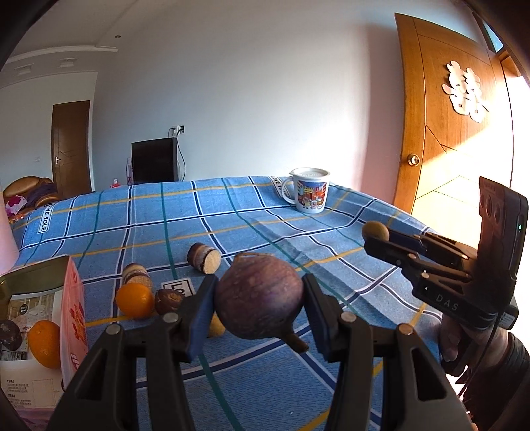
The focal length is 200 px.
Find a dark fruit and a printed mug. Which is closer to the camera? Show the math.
Dark fruit: pixel (258, 297), depth: about 9.0 cm
Printed mug: pixel (310, 181), depth: about 44.3 cm
Depths: 9.0 < 44.3
Closer: dark fruit
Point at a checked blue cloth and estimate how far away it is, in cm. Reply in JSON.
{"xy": [243, 383], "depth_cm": 11.8}
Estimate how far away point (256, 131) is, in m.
1.262
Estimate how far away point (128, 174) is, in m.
2.008
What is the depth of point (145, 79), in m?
1.602
